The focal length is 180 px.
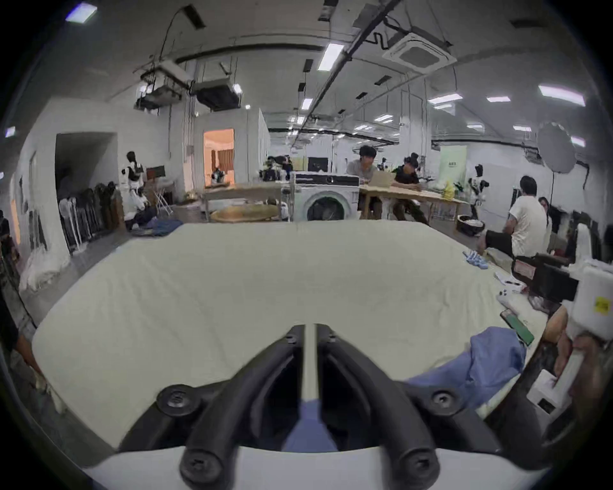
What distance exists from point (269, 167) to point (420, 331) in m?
2.886

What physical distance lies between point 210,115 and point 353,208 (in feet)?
20.165

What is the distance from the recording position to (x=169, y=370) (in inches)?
8.50

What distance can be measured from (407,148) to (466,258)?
251.68 inches

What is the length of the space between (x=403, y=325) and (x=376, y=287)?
156 mm

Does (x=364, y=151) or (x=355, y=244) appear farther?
(x=364, y=151)

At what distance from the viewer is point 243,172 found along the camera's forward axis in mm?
5612

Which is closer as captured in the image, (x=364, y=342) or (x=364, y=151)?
(x=364, y=342)

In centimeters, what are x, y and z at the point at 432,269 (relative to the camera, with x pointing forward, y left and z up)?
(59.7, -49.1, -9.4)

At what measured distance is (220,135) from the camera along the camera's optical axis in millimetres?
5002

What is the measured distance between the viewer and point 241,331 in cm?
33.8

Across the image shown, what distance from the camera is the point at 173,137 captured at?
3.994 metres

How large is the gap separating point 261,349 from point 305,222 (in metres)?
0.858

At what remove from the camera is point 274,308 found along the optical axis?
413 millimetres

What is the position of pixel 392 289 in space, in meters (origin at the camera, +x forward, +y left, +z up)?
(0.492, -0.254, -0.131)

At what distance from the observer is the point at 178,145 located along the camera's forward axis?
417.2cm

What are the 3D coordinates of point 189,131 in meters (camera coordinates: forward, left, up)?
(4.328, 3.822, 3.709)

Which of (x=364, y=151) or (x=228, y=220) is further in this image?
(x=364, y=151)

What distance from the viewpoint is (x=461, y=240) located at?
2.559 meters

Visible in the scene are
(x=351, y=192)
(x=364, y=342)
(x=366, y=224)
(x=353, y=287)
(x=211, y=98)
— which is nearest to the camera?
(x=364, y=342)

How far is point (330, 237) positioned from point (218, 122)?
6.361 meters

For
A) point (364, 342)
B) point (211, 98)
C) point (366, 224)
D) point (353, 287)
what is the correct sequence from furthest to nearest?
point (211, 98) > point (366, 224) > point (353, 287) > point (364, 342)

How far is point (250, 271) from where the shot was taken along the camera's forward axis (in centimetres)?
55.8
